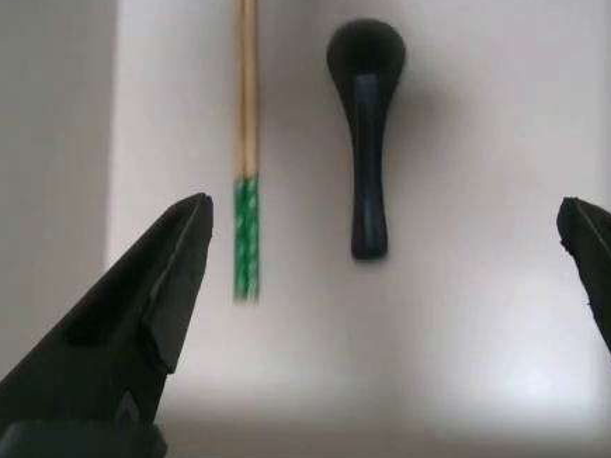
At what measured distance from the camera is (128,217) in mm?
300

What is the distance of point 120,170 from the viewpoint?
11.55 inches

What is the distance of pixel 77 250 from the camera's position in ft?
0.93

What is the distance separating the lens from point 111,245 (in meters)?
0.30

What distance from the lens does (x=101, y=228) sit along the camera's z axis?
0.30 metres
